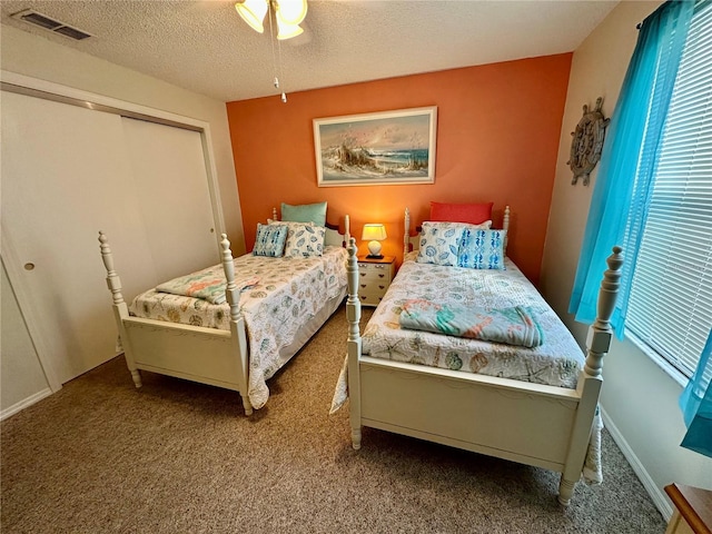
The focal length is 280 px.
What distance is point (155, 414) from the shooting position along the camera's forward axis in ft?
5.87

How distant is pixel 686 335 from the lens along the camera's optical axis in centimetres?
119

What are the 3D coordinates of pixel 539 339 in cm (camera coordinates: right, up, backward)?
(78, -31, -119)

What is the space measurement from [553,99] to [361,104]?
5.90ft

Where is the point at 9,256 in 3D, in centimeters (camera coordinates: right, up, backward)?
(-222, 7, -180)

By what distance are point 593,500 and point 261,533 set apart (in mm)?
1445

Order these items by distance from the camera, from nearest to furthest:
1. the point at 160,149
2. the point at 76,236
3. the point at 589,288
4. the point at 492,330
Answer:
1. the point at 492,330
2. the point at 589,288
3. the point at 76,236
4. the point at 160,149

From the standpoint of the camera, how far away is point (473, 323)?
130 cm

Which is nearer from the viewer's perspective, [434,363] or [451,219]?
[434,363]

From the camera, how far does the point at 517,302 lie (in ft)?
5.49

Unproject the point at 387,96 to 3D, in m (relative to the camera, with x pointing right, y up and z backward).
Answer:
(0.33, 1.77, -2.90)

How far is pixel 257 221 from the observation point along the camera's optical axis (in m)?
3.75

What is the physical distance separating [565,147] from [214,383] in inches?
132

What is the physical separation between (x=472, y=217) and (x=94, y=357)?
351 cm

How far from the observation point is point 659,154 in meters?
1.31

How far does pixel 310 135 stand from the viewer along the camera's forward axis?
3229mm

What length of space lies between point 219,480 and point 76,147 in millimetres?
2529

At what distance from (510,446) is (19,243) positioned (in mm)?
3108

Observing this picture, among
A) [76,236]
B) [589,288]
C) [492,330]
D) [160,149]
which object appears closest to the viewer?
[492,330]

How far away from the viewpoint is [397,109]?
2.89 m

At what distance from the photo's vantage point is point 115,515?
124 cm

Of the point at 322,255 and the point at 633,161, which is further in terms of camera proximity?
the point at 322,255

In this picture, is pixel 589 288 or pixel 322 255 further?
pixel 322 255
